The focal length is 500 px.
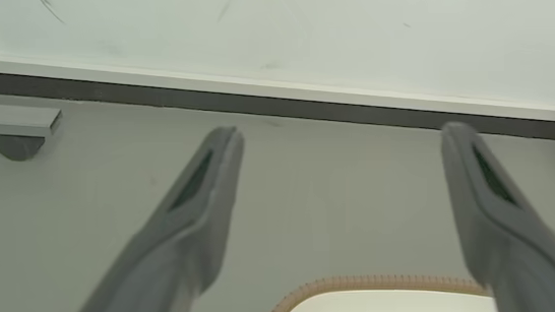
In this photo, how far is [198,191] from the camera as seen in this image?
0.095m

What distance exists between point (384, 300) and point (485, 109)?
48.0cm

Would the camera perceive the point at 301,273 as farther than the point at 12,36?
No

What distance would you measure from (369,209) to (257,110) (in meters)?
0.263

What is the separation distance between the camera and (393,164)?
2.599 feet

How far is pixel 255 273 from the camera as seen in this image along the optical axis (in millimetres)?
640

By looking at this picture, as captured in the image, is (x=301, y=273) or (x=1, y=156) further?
(x=1, y=156)

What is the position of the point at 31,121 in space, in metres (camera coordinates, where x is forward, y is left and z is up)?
(0.706, 0.332, 0.048)

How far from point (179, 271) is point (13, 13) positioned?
2.693ft

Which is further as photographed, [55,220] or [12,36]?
[12,36]

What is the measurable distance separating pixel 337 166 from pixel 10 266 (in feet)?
1.482

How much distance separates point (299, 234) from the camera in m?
0.686

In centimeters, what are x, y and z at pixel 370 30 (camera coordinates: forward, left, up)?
(74.3, -14.5, 19.3)

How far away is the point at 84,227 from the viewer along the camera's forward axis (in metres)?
0.681

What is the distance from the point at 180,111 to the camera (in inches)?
33.65

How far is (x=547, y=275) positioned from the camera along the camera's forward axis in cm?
6.9

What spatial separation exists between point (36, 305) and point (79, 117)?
32.6 cm

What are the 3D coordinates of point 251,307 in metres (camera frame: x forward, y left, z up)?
(0.608, 0.027, -0.176)

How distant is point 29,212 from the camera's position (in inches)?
27.26

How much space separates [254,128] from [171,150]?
5.42 inches

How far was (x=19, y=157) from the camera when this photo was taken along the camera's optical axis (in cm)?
75.3
